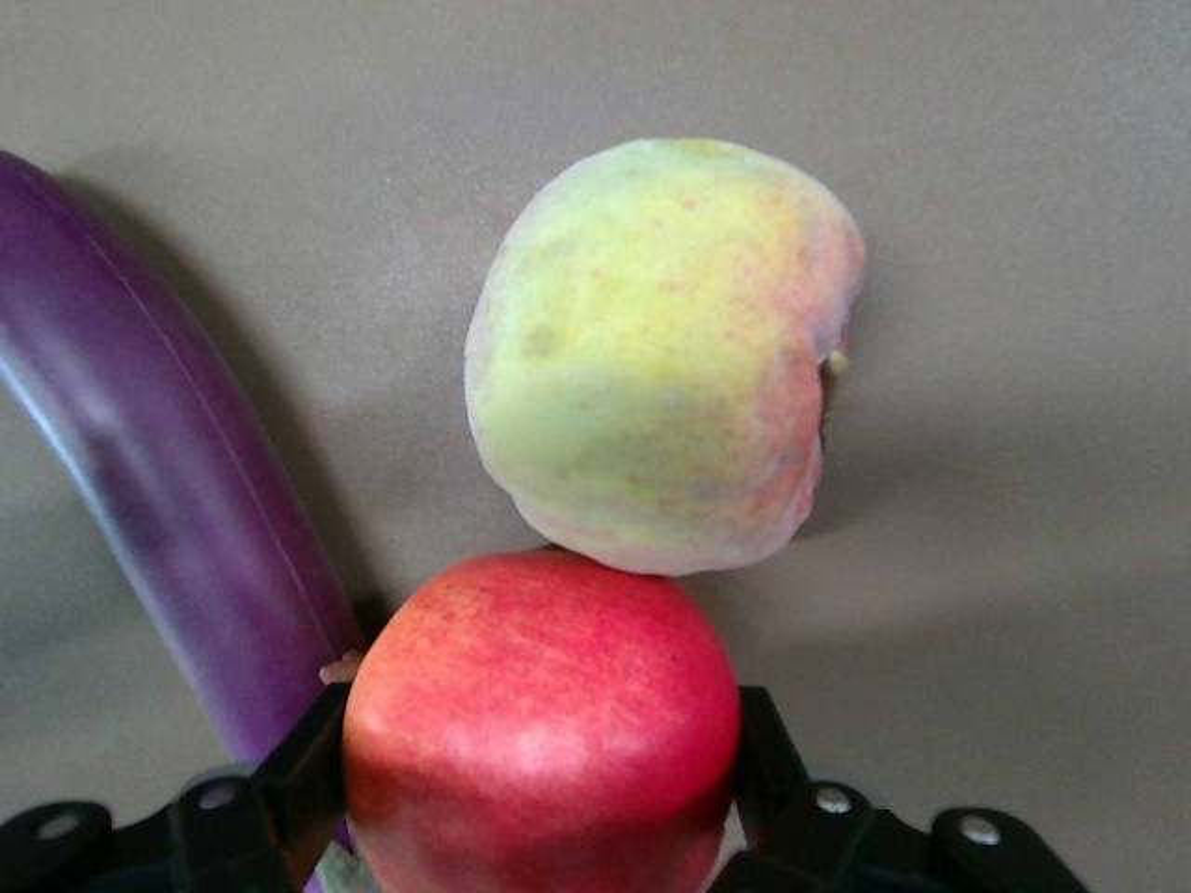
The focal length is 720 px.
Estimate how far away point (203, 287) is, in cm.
18.6
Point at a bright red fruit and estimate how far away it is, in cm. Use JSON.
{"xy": [544, 724], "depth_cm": 11.3}
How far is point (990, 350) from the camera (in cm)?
16.3
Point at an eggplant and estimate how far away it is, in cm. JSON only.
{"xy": [138, 404], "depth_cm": 15.0}
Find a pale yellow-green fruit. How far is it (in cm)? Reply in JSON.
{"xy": [672, 287], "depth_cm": 9.8}
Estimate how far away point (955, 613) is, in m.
0.170
